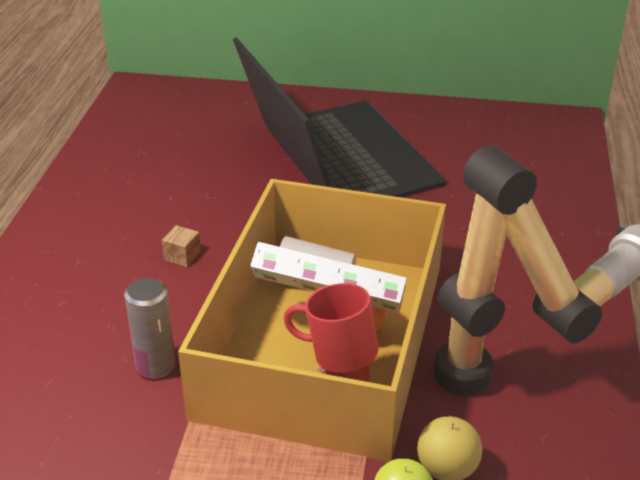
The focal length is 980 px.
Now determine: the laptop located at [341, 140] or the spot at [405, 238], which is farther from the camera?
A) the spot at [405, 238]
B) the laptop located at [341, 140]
B
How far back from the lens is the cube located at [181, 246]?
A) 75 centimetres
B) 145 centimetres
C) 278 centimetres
B
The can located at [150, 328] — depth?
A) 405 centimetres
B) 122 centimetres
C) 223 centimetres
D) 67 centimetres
B
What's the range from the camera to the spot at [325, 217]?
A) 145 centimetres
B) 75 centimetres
A
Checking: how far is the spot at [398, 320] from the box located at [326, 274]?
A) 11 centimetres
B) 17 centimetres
B
